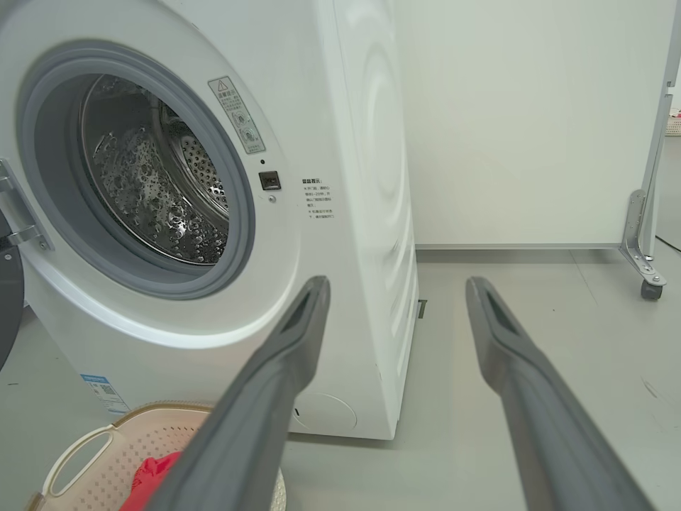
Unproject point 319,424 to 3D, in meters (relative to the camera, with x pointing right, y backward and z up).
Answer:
(-0.039, -0.580, -0.286)

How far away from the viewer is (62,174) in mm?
539

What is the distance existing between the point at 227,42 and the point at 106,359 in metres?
0.565

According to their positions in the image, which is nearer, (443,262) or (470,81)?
(470,81)

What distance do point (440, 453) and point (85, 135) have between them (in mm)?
734

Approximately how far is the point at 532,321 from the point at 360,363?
0.525 metres

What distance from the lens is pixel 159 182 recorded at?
609 millimetres

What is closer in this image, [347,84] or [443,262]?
[347,84]

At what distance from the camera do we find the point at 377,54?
0.511 meters

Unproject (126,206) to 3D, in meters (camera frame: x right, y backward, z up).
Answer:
(-0.348, -0.610, 0.078)

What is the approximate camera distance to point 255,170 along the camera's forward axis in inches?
16.30

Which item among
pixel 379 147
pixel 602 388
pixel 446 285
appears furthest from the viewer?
pixel 446 285

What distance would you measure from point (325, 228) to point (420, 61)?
2.152ft

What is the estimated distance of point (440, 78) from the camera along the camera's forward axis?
2.780ft

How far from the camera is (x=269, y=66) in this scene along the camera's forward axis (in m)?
0.346

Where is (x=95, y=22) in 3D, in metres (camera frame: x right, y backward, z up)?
(-0.249, -0.387, 0.237)

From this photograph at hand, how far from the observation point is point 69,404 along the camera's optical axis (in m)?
0.829

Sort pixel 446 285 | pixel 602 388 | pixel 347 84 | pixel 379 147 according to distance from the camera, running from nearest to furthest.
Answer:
pixel 347 84, pixel 379 147, pixel 602 388, pixel 446 285

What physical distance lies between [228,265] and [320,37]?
0.951ft

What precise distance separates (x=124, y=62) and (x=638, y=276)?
1.169 meters

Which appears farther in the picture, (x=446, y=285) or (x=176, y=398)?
(x=446, y=285)

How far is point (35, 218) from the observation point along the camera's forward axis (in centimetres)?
54.6

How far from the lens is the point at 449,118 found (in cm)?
88.0
